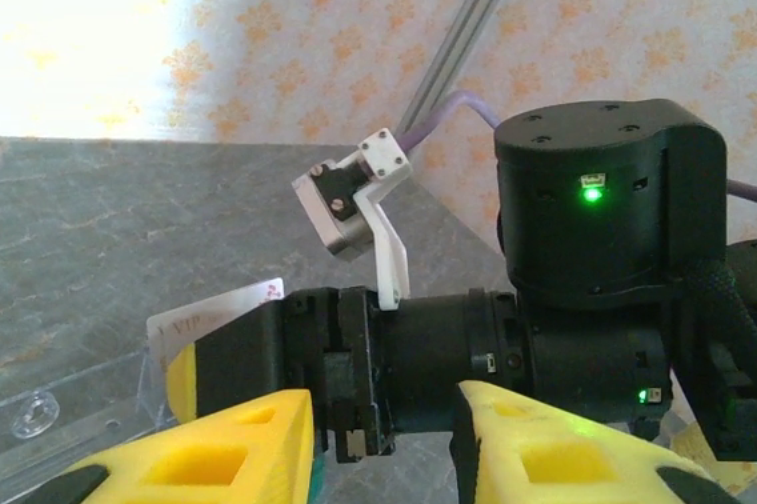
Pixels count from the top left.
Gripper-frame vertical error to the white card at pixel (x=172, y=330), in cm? 9.9 centimetres down
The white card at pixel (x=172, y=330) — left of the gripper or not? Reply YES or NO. YES
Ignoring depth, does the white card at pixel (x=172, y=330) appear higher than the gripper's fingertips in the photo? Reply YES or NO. YES
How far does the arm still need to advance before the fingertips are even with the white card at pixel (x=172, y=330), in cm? 14.8 centimetres
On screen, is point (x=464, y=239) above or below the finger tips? above
